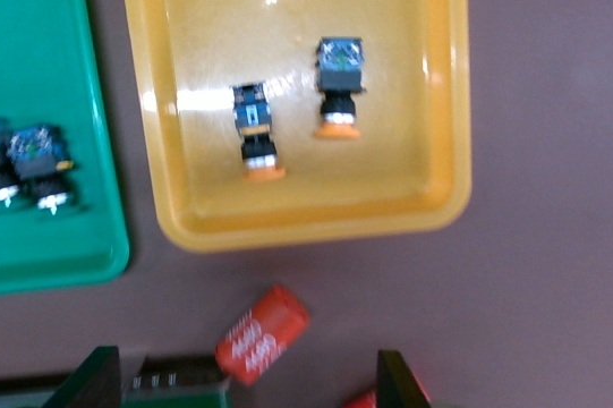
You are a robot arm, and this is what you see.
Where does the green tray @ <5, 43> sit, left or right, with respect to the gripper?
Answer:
From what I can see, left.
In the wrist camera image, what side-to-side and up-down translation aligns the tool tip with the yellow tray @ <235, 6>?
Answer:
Shift it 2.6 centimeters to the left and 19.8 centimeters up.
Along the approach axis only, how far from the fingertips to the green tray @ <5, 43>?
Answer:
Estimated 22.5 centimeters.
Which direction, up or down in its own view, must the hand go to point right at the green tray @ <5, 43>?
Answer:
The answer is up.
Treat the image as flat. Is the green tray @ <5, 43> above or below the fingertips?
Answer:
The green tray @ <5, 43> appears above the fingertips in the image.
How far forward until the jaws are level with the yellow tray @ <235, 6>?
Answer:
22.5 centimeters or so.
